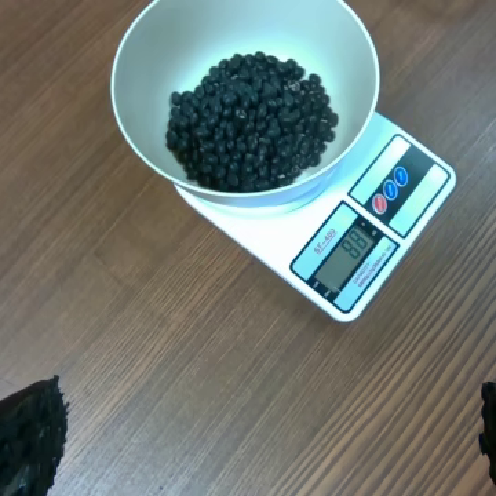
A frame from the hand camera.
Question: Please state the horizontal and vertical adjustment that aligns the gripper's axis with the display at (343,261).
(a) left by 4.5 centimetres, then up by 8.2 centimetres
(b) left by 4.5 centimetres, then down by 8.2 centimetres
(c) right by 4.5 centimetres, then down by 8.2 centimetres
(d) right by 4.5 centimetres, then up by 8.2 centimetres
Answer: (c)

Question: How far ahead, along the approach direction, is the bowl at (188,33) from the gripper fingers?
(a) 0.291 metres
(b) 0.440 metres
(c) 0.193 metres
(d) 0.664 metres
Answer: (a)

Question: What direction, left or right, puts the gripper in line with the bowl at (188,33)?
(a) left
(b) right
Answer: (a)

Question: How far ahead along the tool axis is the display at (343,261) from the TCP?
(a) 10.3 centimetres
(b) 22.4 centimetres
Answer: (b)

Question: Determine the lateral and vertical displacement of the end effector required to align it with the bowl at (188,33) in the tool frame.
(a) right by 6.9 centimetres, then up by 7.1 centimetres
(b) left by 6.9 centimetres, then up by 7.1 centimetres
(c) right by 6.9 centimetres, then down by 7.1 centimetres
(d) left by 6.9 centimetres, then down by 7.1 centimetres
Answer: (b)

